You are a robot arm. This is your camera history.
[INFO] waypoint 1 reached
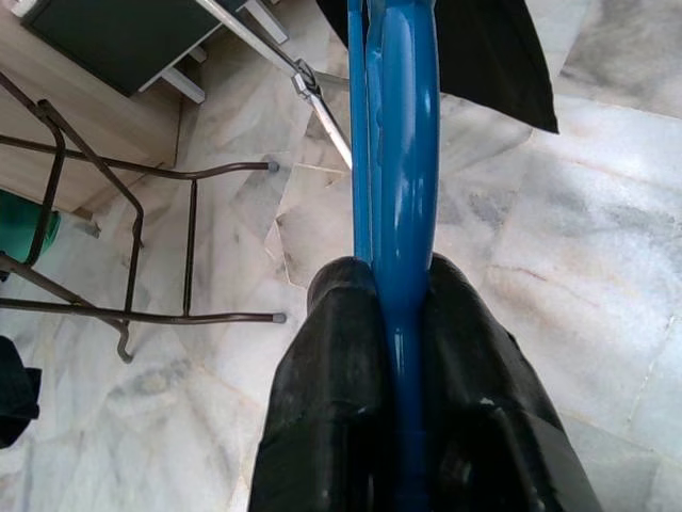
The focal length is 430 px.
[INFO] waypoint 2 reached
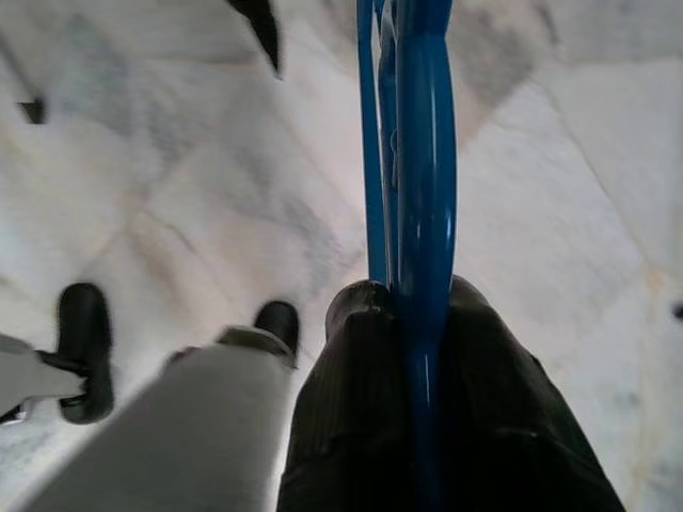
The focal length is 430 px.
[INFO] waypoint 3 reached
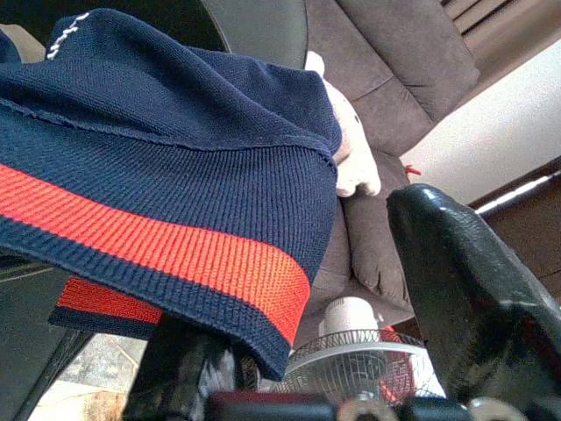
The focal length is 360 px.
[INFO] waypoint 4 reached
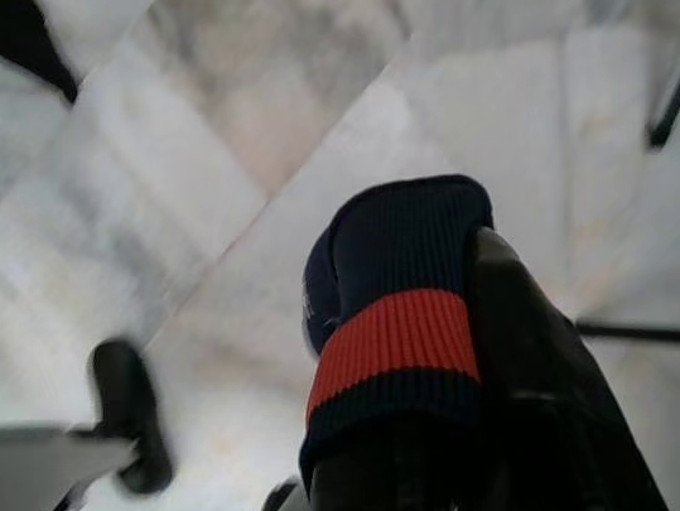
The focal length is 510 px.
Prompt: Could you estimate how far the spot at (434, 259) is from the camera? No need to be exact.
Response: 7 centimeters.

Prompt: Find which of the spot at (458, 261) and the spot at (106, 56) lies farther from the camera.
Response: The spot at (106, 56).

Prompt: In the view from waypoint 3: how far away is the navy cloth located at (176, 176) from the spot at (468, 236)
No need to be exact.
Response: 7 centimeters.

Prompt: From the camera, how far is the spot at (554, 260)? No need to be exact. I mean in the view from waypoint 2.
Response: 65 centimeters.

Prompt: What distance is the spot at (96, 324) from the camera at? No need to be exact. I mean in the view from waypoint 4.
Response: 65 centimeters.

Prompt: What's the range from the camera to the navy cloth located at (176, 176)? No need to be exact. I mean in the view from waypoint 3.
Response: 9 centimeters.

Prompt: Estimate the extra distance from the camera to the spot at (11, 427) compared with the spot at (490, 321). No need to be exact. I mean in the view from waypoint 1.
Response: 55 centimeters.

